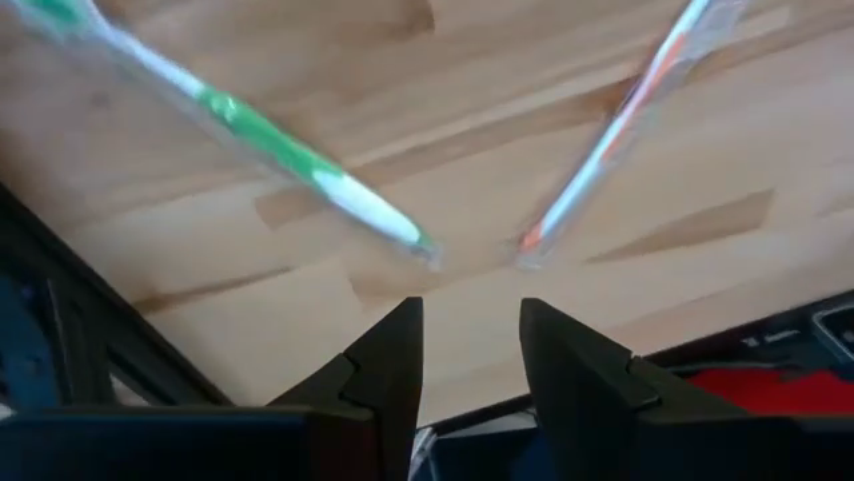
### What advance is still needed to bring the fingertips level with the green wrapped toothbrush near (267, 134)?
approximately 3 inches

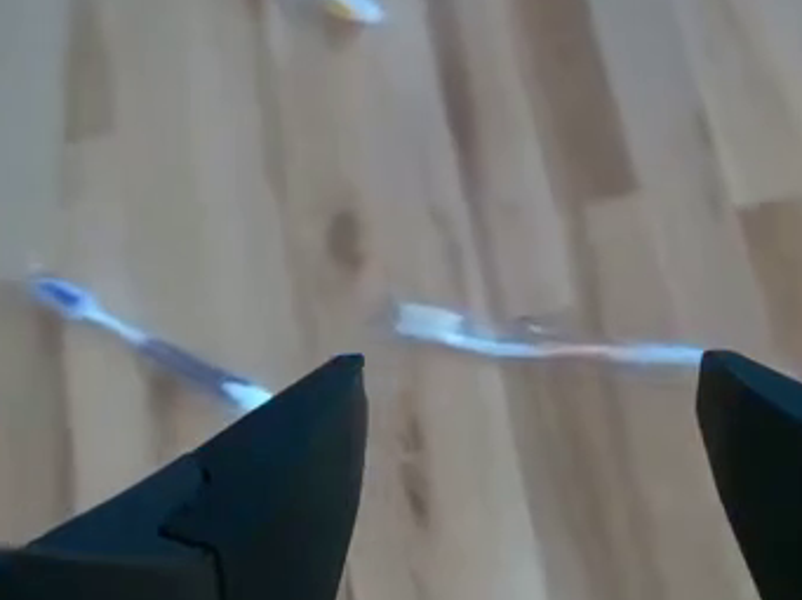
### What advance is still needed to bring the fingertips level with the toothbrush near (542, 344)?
approximately 9 inches

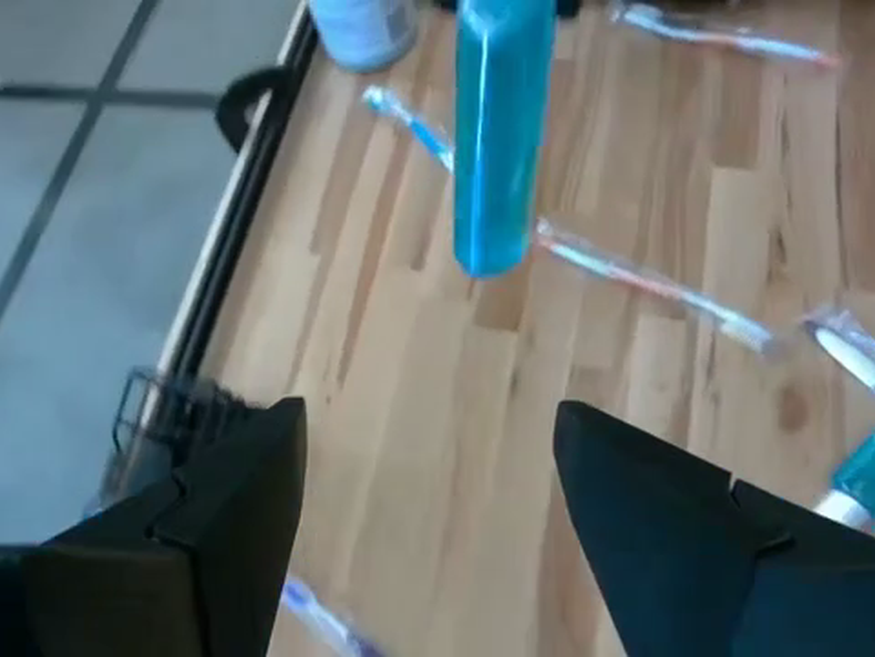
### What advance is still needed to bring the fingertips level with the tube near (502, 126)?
approximately 2 inches

